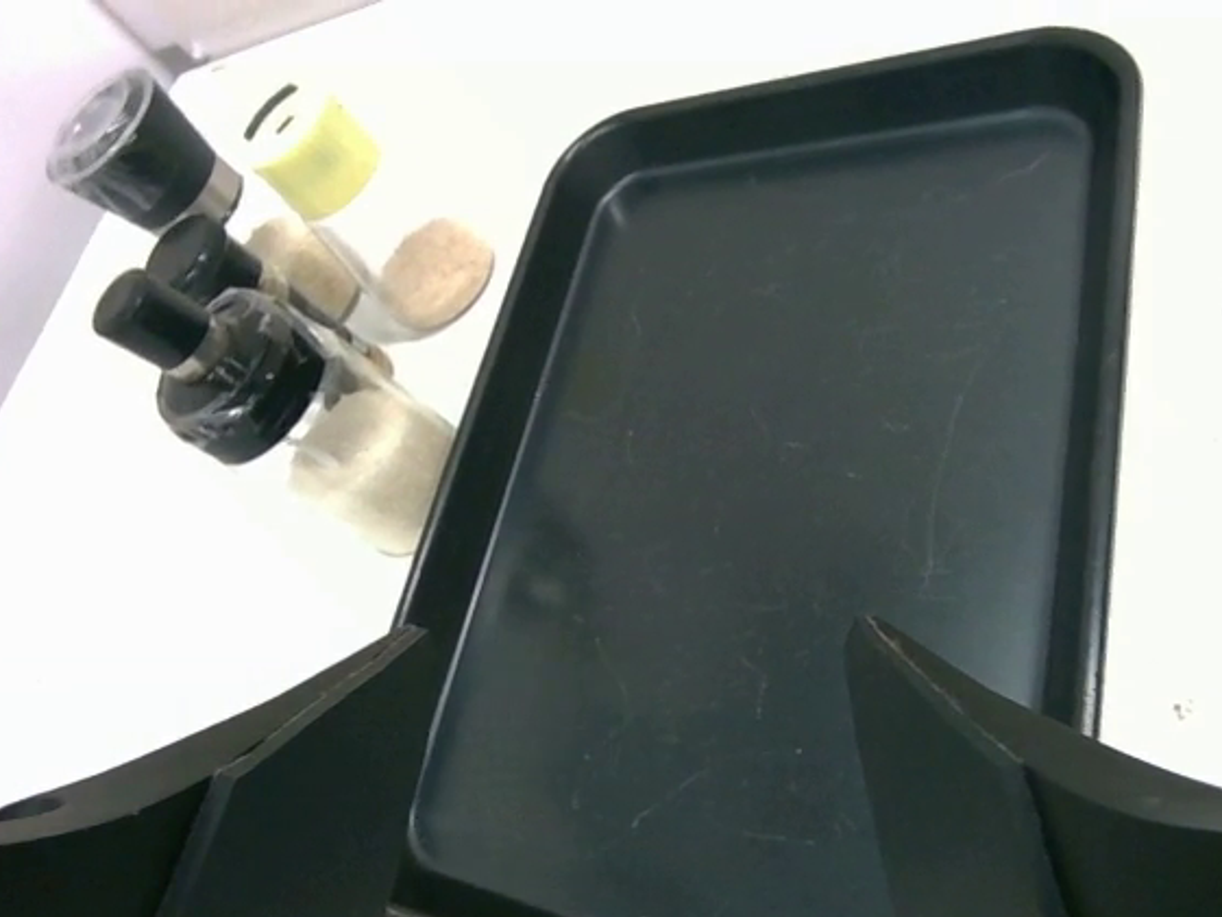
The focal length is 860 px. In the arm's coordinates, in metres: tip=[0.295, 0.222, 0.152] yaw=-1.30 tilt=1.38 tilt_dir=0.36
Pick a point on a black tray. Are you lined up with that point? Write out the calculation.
Black tray: pixel (802, 371)
Where the gripper would land, going straight down: (848, 782)
Gap right in the image ≈ 0.002 m
Gap up in the image ≈ 0.149 m
Image right, in the arm's axes = (cos(yaw), sin(yaw)) = (cos(-1.30), sin(-1.30)) = (0.267, -0.964)
Image up, in the arm's axes = (-sin(yaw), cos(yaw)) = (0.964, 0.267)
Move = gap right · image right + gap up · image up = 0.002 · (0.267, -0.964) + 0.149 · (0.964, 0.267) = (0.144, 0.038) m
Goal = tip + move = (0.295, 0.222) + (0.144, 0.038) = (0.439, 0.260) m
Length of the move = √(0.144² + 0.038²) = 0.149 m
Lined up (within 0.02 m)? 0.149 ≥ 0.02, so no
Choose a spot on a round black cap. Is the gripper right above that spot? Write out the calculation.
Round black cap: pixel (144, 316)
Where the gripper would land, going straight down: (848, 782)
Gap right in the image ≈ -0.166 m
Gap up in the image ≈ 0.131 m
Image right, in the arm's axes = (cos(yaw), sin(yaw)) = (cos(-1.30), sin(-1.30)) = (0.267, -0.964)
Image up, in the arm's axes = (-sin(yaw), cos(yaw)) = (0.964, 0.267)
Move = gap right · image right + gap up · image up = -0.166 · (0.267, -0.964) + 0.131 · (0.964, 0.267) = (0.082, 0.195) m
Goal = tip + move = (0.295, 0.222) + (0.082, 0.195) = (0.377, 0.417) m
Length of the move = √(0.082² + 0.195²) = 0.212 m
Lined up (within 0.02 m)? 0.212 ≥ 0.02, so no
